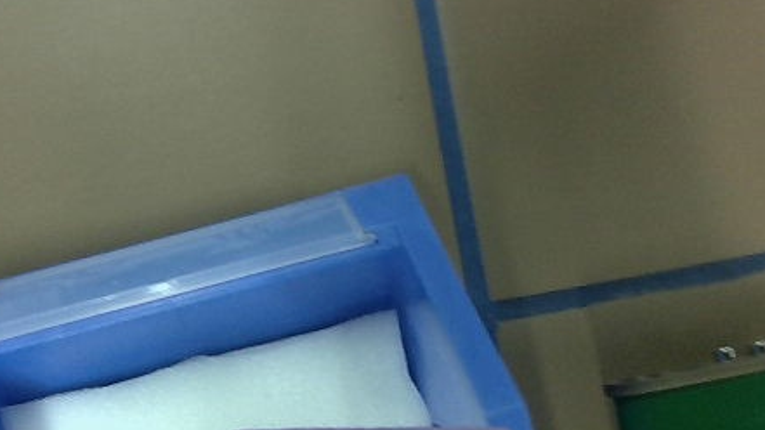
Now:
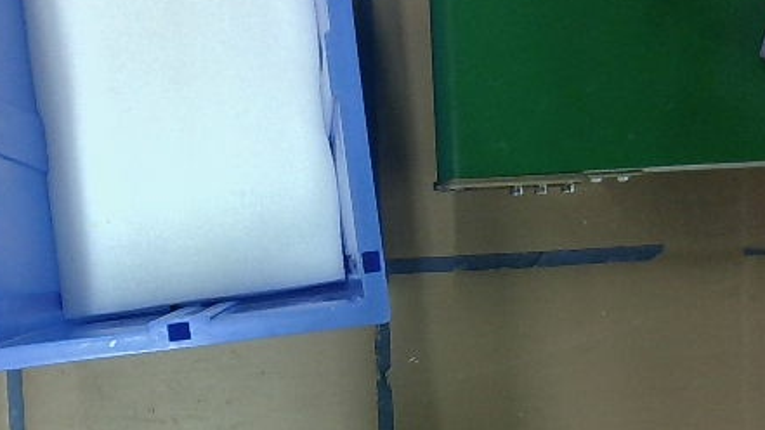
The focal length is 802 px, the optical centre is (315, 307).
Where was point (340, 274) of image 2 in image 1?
out of view
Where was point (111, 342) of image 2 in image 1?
out of view
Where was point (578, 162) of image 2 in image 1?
out of view
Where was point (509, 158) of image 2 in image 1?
out of view
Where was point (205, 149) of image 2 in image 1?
out of view
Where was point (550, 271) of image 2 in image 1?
out of view
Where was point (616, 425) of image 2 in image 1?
out of view
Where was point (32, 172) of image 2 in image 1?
out of view
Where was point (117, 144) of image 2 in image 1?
out of view
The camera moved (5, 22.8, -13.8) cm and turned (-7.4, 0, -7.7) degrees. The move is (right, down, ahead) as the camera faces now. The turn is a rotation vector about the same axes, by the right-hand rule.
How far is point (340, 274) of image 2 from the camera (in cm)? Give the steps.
Same point in image 1: out of view, so can't triangulate
Estimated depth ≈ 47.9 cm
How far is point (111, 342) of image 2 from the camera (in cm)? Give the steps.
Same point in image 1: out of view, so can't triangulate
Estimated depth ≈ 37.5 cm
